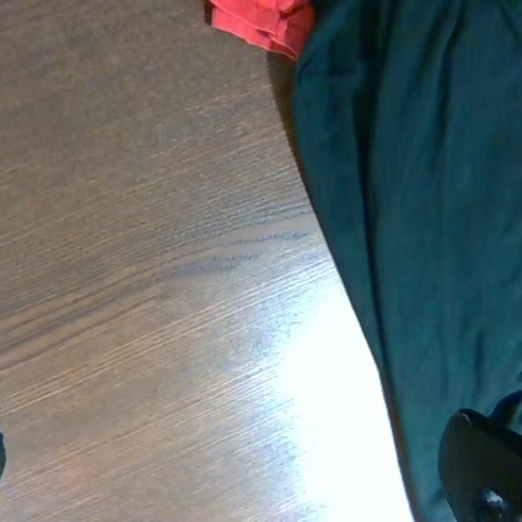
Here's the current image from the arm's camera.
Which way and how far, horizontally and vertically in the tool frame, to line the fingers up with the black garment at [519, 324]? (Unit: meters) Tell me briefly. It's 0.214 m to the right and 0.111 m down.
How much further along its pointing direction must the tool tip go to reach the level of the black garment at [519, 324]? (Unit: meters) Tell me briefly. Looks like 0.217 m.
